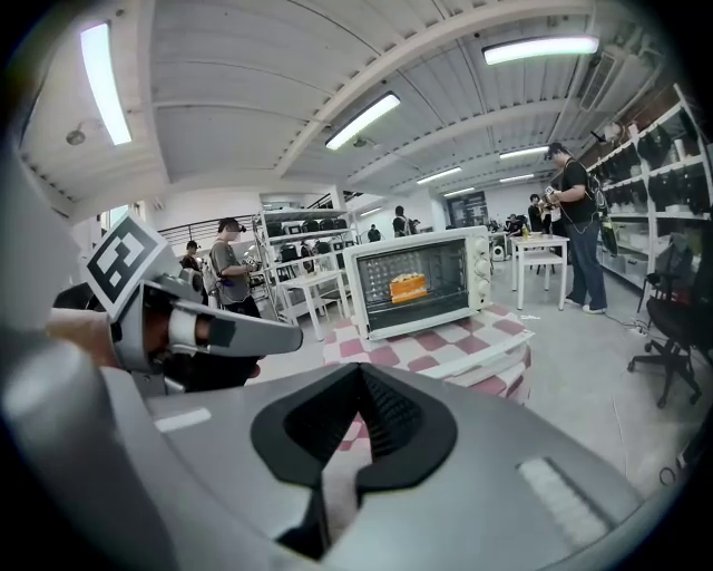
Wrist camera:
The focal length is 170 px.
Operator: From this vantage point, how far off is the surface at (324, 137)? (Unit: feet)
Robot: 7.1
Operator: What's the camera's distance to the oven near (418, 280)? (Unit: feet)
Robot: 1.5
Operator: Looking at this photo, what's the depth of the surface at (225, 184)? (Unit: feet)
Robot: 7.4
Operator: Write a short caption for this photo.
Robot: A gripper faces a white toaster oven on a checkered tablecloth in a busy workshop.
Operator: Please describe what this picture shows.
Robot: A wide-angle view over a gripper shows a countertop oven on a table with a red and white checkered cloth, with people, white tables and shelves around a large bright room.
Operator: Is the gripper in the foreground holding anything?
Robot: No, the black jaws in the foreground look empty.
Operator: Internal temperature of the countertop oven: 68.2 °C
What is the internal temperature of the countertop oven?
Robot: 68.2 °C
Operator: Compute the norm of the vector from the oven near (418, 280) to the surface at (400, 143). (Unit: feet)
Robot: 11.4
